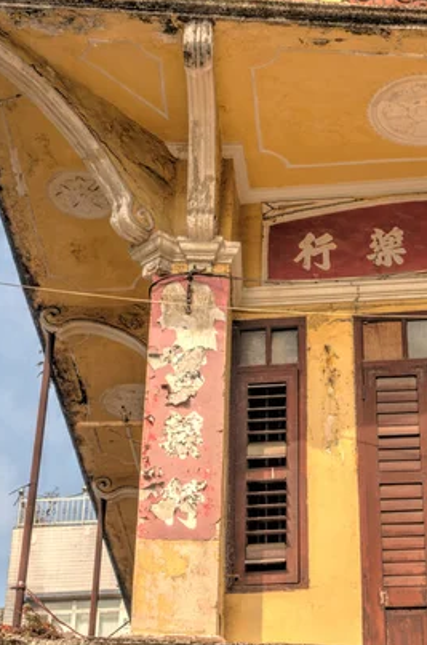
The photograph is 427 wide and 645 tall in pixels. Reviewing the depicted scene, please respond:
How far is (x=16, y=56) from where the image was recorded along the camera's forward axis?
1030 centimetres

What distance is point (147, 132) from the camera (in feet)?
35.9

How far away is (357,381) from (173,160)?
2.15 metres

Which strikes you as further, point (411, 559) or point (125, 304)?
point (125, 304)

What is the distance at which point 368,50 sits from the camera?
1021 centimetres

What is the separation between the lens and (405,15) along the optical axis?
33.0 feet

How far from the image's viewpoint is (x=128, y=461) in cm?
1416

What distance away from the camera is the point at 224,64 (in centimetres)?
1038

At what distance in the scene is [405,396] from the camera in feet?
33.8

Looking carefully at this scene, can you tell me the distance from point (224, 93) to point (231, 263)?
47.9 inches

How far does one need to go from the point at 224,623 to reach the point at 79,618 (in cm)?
2408

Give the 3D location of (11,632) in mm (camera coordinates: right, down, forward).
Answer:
(-1136, 1750, 8466)

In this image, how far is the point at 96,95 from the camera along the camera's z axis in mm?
10758

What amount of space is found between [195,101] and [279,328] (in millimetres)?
1729

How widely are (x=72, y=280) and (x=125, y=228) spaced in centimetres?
194

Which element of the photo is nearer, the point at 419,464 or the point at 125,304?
the point at 419,464

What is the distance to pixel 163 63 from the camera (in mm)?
10415

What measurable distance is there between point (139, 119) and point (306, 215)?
145 centimetres

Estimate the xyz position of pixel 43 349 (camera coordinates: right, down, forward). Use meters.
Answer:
(-1.42, 0.23, 12.60)

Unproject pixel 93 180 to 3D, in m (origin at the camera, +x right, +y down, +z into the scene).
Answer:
(-0.91, -1.08, 11.37)
